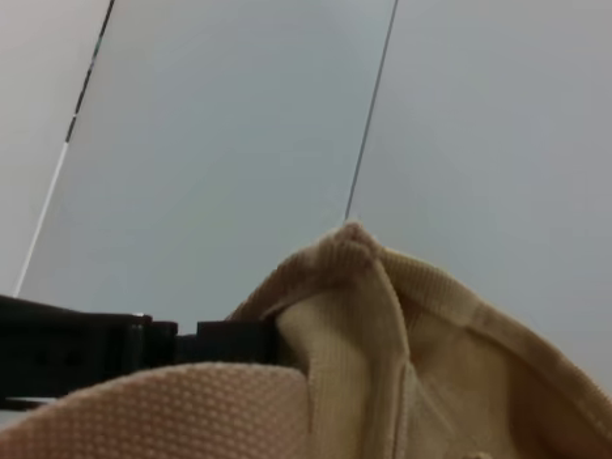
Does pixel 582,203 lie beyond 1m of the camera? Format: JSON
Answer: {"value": false}
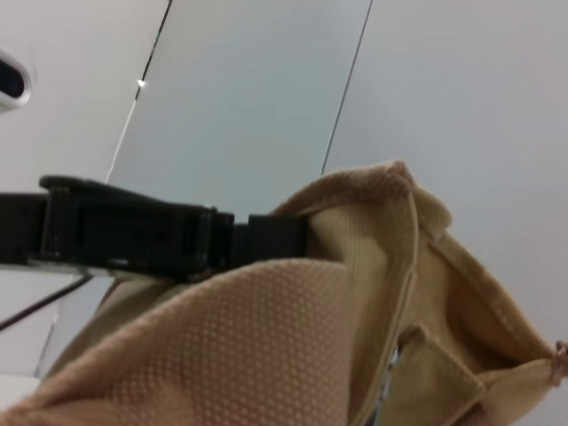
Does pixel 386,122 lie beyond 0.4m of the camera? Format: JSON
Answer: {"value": true}
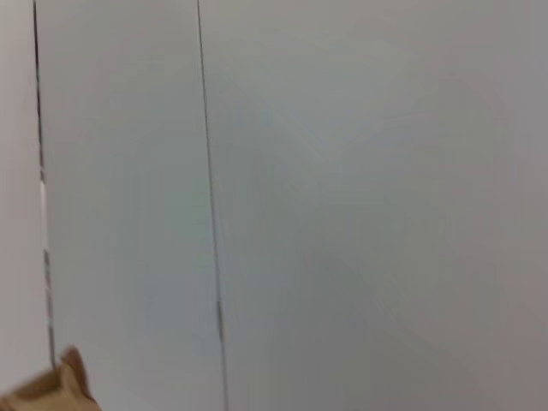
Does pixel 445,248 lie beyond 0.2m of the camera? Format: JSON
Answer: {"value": true}
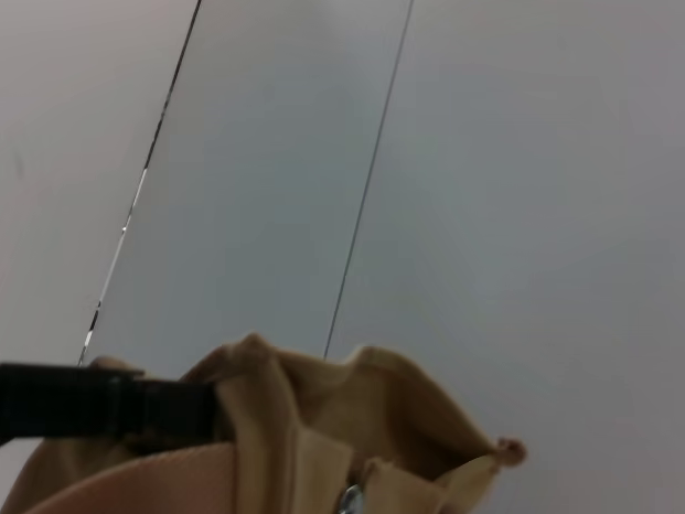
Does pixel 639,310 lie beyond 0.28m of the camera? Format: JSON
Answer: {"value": true}
